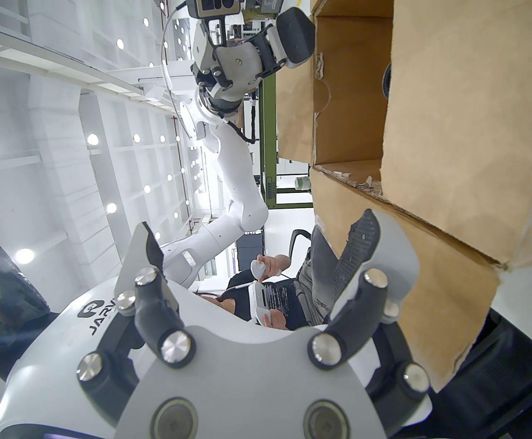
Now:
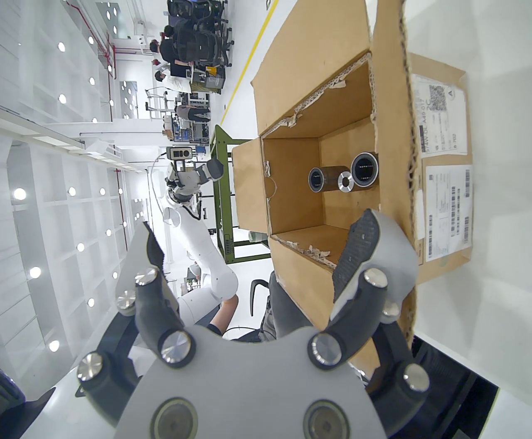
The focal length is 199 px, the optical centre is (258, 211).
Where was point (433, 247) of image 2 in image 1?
out of view
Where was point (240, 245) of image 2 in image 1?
[283, 192]
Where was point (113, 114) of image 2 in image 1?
[168, 56]
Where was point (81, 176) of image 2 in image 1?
[143, 123]
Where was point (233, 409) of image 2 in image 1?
on the gripper
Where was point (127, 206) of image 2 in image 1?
[184, 153]
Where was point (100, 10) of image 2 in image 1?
out of view
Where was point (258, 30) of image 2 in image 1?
out of view
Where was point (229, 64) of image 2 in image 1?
out of view
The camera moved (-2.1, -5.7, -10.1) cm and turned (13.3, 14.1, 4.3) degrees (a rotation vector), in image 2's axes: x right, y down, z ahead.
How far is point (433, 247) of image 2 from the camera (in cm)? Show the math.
Match in image 1: out of view, so can't triangulate
Depth by eye ≈ 20.8 cm
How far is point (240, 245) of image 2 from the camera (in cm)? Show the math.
Match in image 1: (283, 192)
Lens distortion: small
With the camera's turn undone = (283, 192) rotated by (-13.3, -14.1, -4.3) degrees = (234, 239)
Disparity in x = 234 - 240 = -6 px, too small to triangulate
Depth by eye ≈ 133.9 cm
